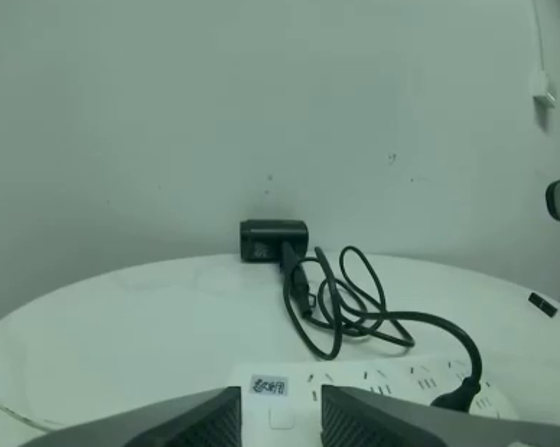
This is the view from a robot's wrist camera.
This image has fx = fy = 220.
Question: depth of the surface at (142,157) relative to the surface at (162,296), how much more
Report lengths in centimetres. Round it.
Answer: Around 13 cm.

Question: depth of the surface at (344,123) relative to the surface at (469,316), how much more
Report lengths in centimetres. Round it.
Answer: Around 15 cm.

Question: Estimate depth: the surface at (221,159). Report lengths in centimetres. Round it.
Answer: Around 40 cm.

